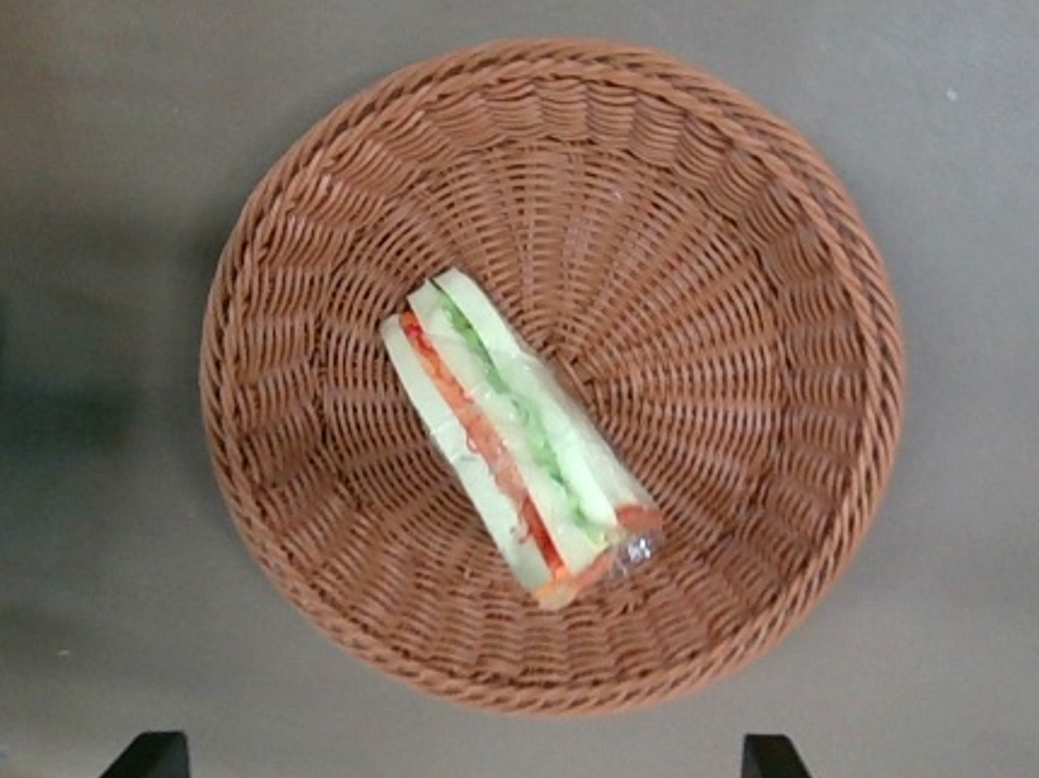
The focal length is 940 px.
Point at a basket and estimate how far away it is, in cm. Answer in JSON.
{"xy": [779, 218], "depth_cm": 38.0}
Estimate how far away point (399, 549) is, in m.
0.460
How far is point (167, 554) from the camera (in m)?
0.481
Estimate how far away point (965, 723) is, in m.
0.493
